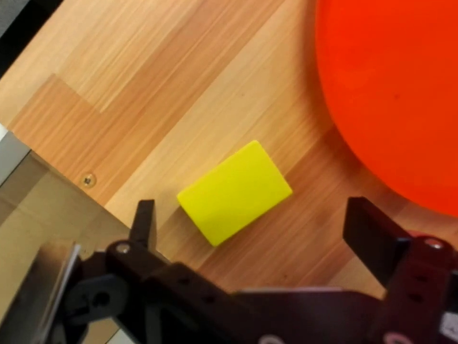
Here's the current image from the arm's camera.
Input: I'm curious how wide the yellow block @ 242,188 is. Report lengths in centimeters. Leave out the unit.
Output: 2.9
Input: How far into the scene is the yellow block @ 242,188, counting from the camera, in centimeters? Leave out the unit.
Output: 15.4
